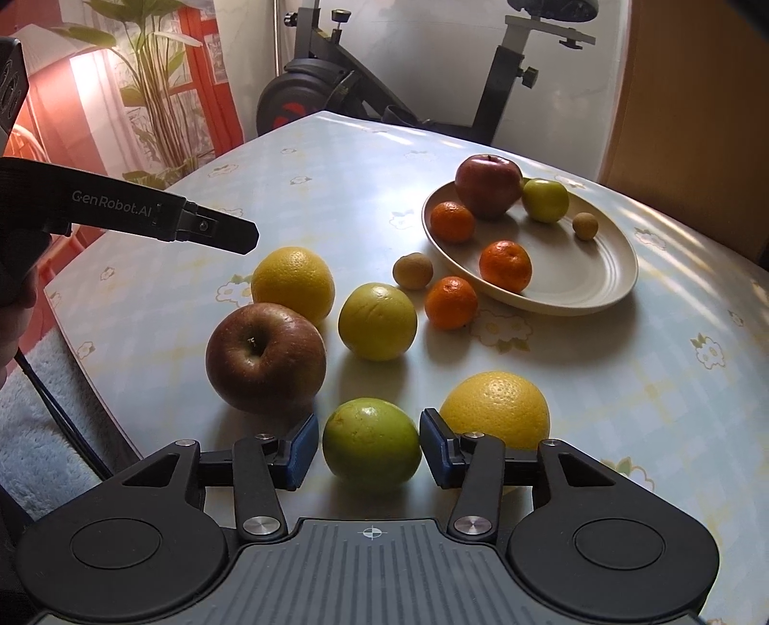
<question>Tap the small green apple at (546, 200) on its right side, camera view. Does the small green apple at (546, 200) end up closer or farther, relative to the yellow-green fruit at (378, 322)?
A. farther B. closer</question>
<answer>B</answer>
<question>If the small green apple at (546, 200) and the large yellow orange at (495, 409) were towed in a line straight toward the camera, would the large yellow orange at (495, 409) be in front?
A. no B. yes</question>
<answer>B</answer>
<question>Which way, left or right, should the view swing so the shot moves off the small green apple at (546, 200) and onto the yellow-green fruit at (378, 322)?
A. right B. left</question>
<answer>B</answer>
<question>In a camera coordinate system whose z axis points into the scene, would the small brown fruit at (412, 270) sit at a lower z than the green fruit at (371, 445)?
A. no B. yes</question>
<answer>A</answer>
